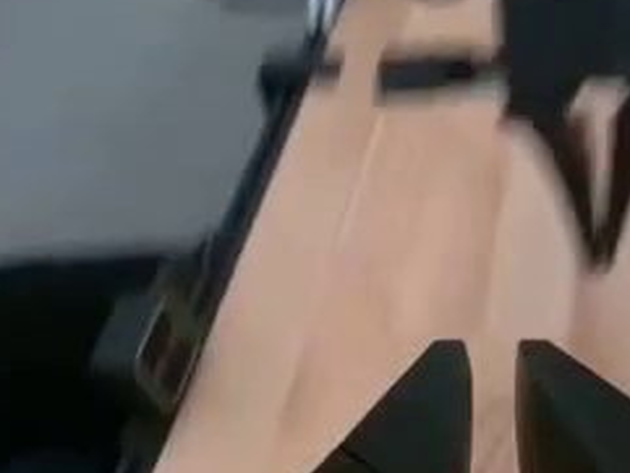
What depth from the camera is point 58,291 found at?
1.715 ft

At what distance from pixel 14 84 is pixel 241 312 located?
1660 millimetres

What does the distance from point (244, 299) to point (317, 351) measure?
0.193 feet

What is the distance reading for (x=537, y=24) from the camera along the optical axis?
0.941ft

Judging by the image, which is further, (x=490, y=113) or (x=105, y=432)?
(x=490, y=113)

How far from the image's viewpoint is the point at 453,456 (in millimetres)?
73

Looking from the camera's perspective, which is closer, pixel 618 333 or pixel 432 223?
pixel 618 333

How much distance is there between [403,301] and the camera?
45.9 centimetres

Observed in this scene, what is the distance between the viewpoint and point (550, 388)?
8.8cm

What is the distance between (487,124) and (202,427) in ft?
0.83

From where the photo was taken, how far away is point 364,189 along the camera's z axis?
0.52 meters

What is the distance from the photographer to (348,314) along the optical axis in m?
0.46

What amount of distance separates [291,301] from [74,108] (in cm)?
150.6

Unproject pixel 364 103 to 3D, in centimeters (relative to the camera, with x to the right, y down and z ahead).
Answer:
(3.5, -8.9, 57.1)

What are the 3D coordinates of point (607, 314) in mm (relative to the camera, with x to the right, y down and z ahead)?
(151, 40, 423)

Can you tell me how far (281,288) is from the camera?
486 mm

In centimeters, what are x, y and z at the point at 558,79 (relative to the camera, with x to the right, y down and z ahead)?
(9.1, -5.9, 30.9)

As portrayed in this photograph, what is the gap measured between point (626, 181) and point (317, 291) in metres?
0.20

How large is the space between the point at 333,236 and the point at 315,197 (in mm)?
36

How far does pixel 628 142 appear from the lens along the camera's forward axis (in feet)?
1.08
